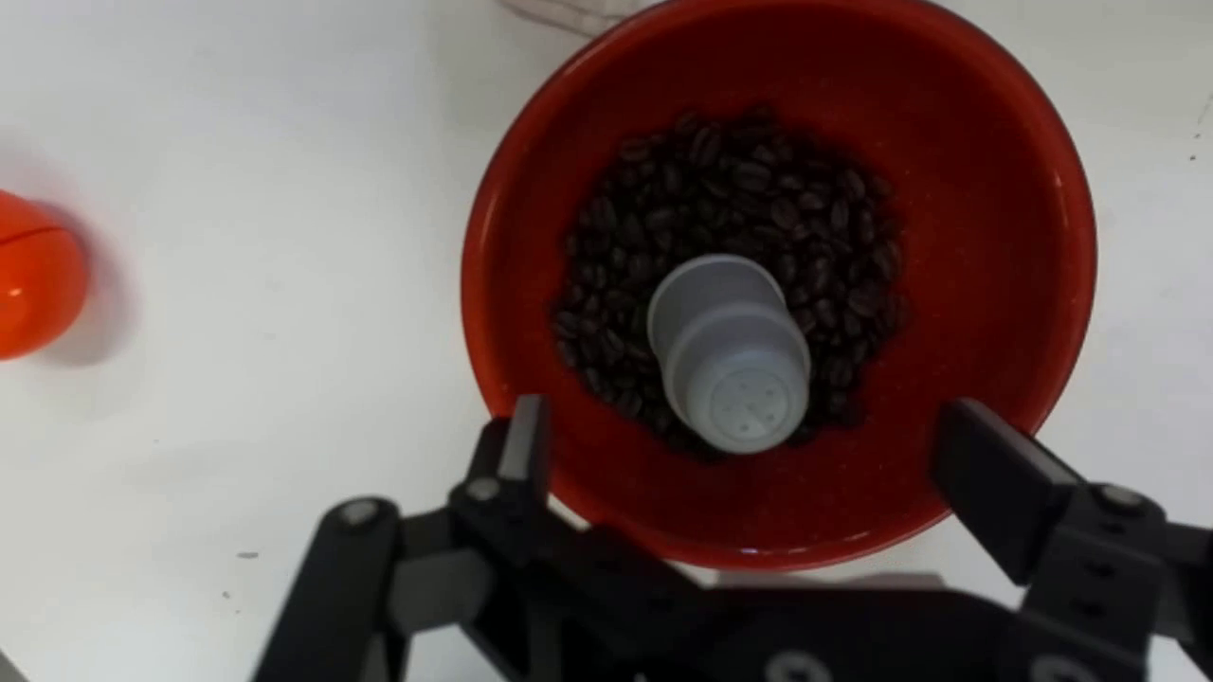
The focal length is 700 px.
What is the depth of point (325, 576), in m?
0.094
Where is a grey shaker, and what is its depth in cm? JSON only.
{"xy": [725, 331], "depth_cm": 17.9}
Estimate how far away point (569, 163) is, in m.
0.202
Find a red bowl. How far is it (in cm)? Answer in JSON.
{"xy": [1004, 207], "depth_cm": 18.5}
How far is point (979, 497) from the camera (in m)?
0.142
